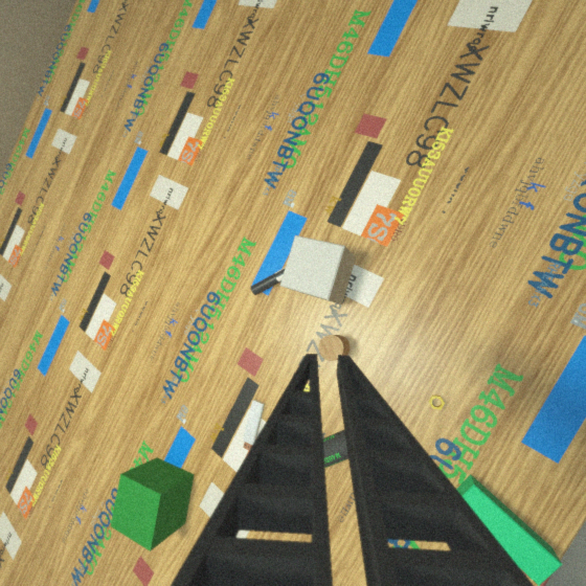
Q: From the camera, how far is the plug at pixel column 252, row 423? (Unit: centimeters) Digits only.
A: 29.3
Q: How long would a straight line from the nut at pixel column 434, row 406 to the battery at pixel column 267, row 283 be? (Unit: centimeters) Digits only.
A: 17.6
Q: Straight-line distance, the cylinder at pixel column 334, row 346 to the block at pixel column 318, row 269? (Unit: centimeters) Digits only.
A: 6.4
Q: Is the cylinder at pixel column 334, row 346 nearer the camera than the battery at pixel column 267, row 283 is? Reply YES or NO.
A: YES
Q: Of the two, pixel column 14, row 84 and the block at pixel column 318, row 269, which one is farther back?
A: pixel column 14, row 84
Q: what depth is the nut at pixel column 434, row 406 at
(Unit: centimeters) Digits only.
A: 23.8
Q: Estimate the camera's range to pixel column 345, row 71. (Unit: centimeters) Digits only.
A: 30.8
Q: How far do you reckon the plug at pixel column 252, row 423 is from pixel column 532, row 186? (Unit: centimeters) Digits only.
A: 30.3
